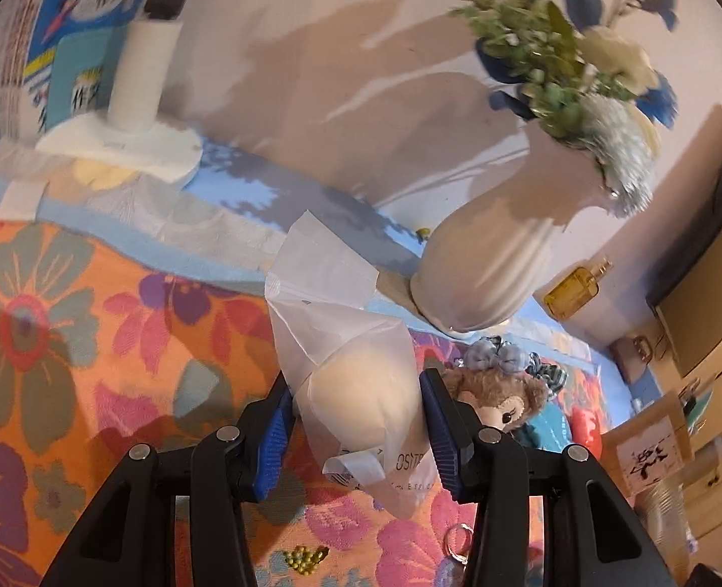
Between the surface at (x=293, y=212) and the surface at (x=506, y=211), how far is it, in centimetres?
approximately 16.8 cm
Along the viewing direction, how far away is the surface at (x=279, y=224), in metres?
approximately 0.231 m
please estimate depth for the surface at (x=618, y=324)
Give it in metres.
approximately 0.537 m
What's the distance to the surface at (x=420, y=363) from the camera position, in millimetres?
approximately 195 mm
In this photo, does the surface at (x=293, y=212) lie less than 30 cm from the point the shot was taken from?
yes
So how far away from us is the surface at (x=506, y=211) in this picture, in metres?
approximately 0.186 m
